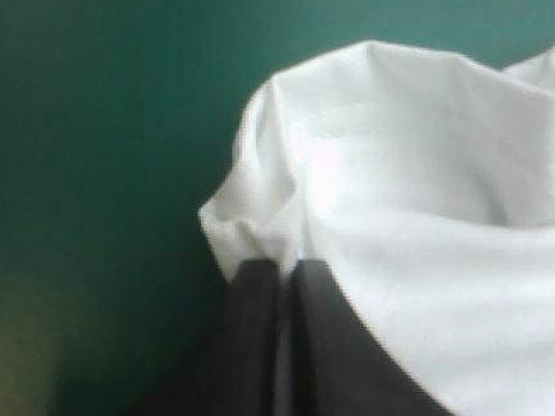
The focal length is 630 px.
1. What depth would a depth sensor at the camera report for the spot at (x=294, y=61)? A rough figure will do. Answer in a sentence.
That's 153 millimetres.
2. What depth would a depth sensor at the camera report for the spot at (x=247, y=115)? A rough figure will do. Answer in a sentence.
That's 146 millimetres.
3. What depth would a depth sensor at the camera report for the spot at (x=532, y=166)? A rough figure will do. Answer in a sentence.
That's 142 millimetres.
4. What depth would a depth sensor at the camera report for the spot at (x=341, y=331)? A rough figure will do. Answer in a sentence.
That's 91 millimetres.
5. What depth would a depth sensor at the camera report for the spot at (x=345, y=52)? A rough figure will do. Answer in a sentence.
That's 146 millimetres.
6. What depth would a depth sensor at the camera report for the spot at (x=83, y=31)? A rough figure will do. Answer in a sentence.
That's 154 millimetres.
